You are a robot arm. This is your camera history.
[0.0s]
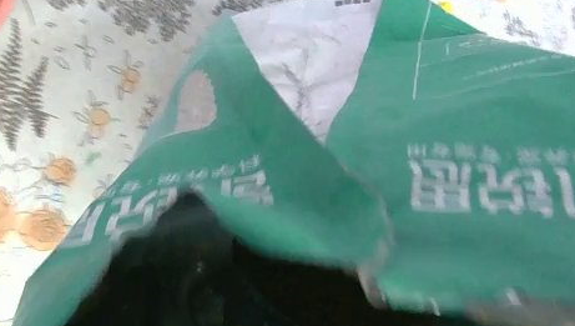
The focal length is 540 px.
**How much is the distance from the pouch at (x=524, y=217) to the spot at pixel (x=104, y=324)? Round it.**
8cm

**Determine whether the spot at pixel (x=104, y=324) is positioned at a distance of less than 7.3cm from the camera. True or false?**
False

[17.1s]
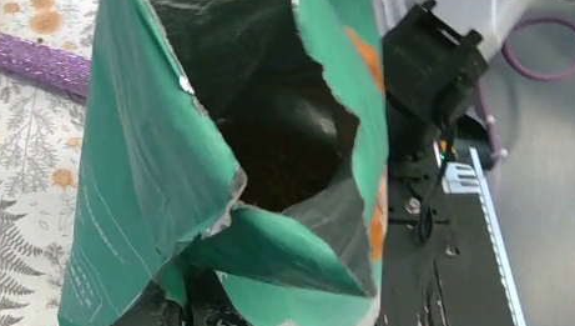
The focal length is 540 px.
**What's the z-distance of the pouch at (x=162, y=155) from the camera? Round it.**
11cm

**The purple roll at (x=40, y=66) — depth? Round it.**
55cm

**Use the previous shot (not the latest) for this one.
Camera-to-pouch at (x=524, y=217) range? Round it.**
11cm

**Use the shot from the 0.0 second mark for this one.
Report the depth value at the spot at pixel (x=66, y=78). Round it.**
33cm

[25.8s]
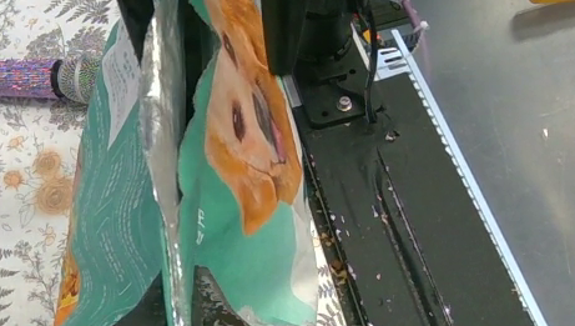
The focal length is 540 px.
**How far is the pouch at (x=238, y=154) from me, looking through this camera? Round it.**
21cm

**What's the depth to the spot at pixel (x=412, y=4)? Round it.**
61cm

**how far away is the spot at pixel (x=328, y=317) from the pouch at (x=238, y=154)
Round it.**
27cm

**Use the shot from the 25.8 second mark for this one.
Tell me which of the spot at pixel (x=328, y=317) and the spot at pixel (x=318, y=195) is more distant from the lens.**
The spot at pixel (x=318, y=195)

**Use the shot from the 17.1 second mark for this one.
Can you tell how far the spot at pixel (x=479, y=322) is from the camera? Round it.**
48cm

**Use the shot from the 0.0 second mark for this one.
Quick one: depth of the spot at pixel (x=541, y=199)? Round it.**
11cm

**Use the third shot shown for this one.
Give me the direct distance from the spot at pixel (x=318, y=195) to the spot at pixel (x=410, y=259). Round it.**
10cm

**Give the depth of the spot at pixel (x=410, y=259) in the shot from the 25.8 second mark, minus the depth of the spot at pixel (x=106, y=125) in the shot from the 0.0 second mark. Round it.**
12cm

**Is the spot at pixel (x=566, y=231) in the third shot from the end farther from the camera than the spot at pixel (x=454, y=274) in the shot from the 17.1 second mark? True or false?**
False

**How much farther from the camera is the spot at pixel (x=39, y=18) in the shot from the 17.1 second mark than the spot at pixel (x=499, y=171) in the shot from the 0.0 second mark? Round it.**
52cm

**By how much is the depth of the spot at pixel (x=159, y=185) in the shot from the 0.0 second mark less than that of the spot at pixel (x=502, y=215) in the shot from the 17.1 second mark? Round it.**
45cm

